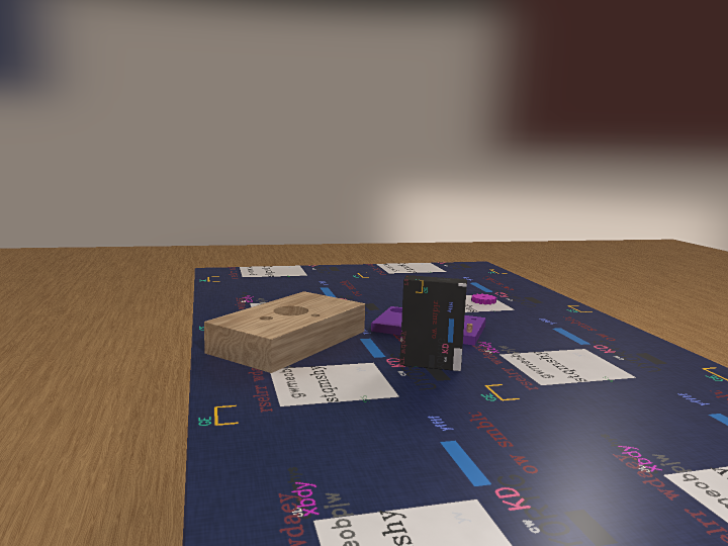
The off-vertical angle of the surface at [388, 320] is 89°.
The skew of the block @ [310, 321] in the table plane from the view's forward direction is 32°.
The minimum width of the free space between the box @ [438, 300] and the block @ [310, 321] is 105 millimetres.
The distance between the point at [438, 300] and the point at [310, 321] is 177 millimetres.
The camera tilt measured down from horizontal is 12°.
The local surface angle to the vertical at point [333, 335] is 0°.
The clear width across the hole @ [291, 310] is 50 millimetres.
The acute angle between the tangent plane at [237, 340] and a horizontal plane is 90°.
